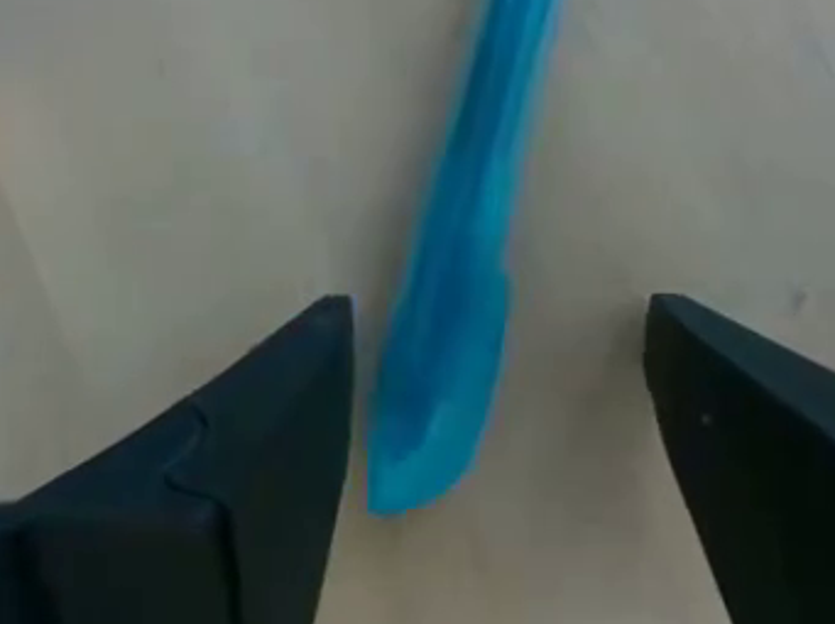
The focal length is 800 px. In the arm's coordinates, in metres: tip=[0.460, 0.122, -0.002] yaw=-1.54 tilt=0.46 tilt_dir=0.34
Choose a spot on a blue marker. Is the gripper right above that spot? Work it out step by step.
Blue marker: pixel (449, 316)
Spot straight below the gripper: (517, 335)
Offset right in the image ~ -0.009 m
Offset up in the image ~ 0.002 m
Image right, in the arm's axes = (cos(yaw), sin(yaw)) = (cos(-1.54), sin(-1.54)) = (0.031, -1.000)
Image up, in the arm's axes = (-sin(yaw), cos(yaw)) = (1.000, 0.031)
Move = offset right * image right + offset up * image up = -0.009 * (0.031, -1.000) + 0.002 * (1.000, 0.031) = (0.002, 0.009) m
New position = tip + move = (0.460, 0.122) + (0.002, 0.009) = (0.462, 0.131) m
Length of the move = sqrt(0.002**2 + 0.009**2) = 0.009 m
Lined up (within 0.02 m)? 0.009 < 0.02, so yes
